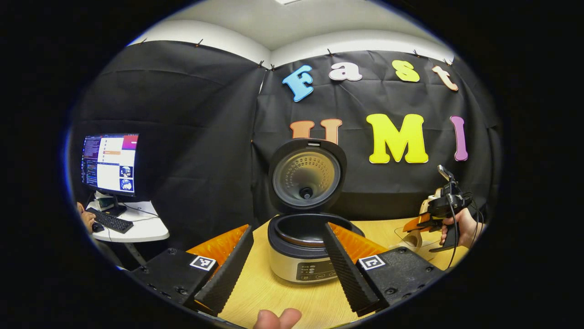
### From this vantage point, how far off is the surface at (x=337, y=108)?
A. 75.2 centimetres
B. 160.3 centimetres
A

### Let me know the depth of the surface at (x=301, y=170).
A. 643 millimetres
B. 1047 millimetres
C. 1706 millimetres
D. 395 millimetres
D

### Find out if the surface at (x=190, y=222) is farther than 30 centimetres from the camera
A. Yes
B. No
A

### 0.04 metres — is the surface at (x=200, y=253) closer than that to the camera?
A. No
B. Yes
A

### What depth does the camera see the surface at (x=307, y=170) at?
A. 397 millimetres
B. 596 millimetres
A

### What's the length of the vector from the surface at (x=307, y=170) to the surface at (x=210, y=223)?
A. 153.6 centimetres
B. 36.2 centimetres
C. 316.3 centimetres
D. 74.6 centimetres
D

